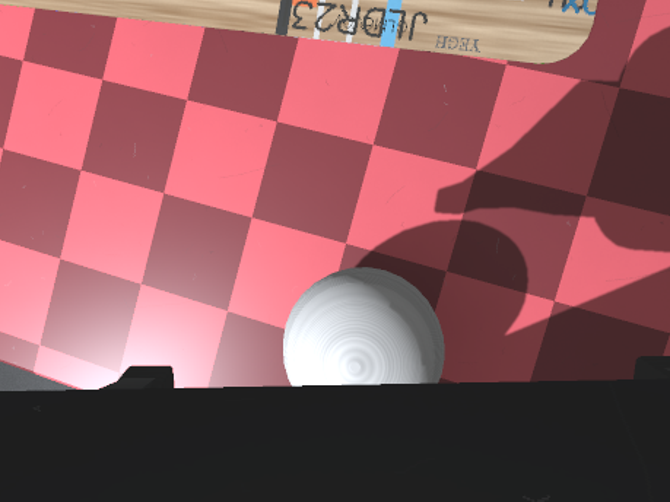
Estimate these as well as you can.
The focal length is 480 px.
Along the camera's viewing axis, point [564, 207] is 19.1 cm out.
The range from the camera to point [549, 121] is 19.1 cm.
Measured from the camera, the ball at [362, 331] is 14.7 cm away.
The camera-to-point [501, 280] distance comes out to 19.5 cm.
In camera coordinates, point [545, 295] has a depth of 19.3 cm.
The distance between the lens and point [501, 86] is 19.3 cm.
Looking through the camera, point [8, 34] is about 22.0 cm away.
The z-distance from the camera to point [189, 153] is 21.0 cm.
